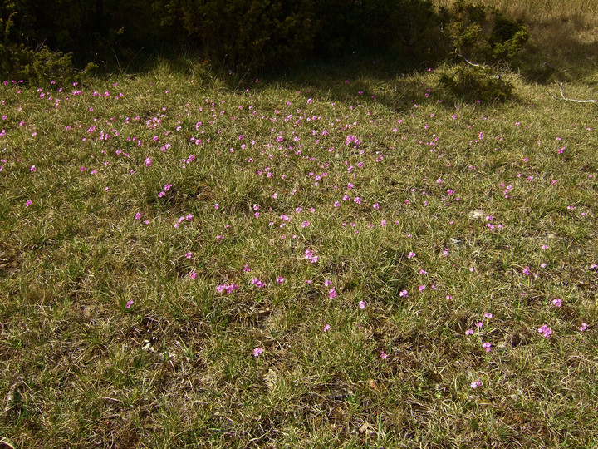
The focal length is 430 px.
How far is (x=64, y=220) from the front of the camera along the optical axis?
3141mm

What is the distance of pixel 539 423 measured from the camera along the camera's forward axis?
2062 mm

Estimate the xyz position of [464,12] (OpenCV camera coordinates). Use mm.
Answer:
(2662, -3410, 6879)

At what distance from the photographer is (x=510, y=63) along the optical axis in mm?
7105

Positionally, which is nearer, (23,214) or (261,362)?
(261,362)

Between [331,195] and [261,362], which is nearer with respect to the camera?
[261,362]

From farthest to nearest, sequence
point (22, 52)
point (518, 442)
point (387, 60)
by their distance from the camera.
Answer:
point (387, 60) > point (22, 52) > point (518, 442)

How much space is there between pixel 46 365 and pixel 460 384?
2164mm

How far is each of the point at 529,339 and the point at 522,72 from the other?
589 centimetres

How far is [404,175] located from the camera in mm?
3945

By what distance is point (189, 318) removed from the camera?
251 centimetres

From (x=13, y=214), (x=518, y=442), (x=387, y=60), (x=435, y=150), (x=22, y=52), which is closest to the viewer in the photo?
(x=518, y=442)

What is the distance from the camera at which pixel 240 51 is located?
5777 mm

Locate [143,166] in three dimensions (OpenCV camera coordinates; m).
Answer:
(-1.36, -0.51, 3.75)

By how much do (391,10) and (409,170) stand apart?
4.01m

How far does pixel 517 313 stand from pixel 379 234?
1.00m

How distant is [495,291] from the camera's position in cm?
274

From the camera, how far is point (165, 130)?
441 centimetres

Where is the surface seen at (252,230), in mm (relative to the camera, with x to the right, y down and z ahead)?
(-347, 46, 3166)

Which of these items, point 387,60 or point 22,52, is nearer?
point 22,52

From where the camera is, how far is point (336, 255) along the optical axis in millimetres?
2896

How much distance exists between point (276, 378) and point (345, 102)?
3978mm

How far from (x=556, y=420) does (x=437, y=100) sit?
438 centimetres
